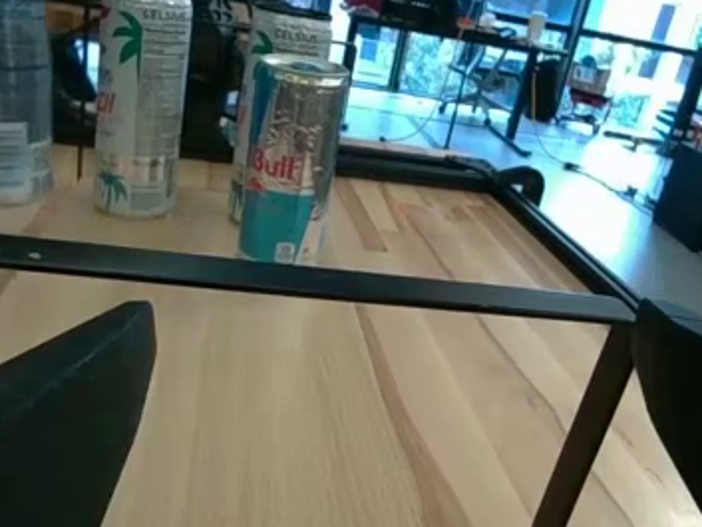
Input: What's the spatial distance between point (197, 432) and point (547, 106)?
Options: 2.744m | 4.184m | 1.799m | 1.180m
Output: 4.184m
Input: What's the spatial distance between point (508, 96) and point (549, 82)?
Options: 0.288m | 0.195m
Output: 0.288m
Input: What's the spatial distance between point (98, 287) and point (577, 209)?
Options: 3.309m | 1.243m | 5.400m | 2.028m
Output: 3.309m
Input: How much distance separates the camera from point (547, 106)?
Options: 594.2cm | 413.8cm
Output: 413.8cm
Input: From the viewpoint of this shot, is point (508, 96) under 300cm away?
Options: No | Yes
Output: No
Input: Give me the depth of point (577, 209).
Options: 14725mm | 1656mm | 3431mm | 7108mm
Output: 3431mm
